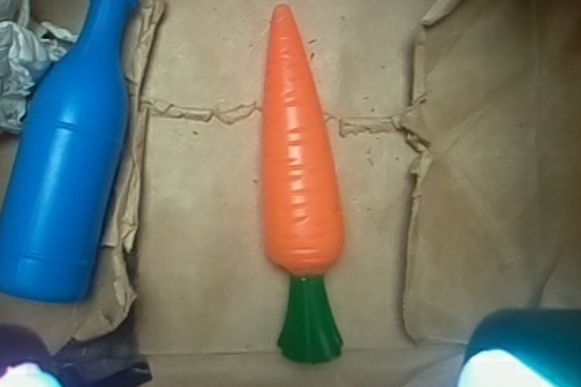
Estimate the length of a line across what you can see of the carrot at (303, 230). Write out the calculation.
True size ≈ 13.2 cm
Endpoints: (287, 4), (313, 363)
Size in the image = √((313 − 287)² + (363 − 4)²) = 360 px
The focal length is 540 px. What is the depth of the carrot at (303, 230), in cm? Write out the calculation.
Depth = focal length × true size / size in the image = 540 × 13.2 / 360 = 19.8 cm
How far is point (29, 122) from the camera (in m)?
0.18
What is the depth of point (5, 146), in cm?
20.3
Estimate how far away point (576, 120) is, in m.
0.20
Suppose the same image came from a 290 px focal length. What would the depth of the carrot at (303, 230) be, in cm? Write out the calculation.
Depth = focal length × true size / size in the image = 290 × 13.2 / 360 = 10.6 cm
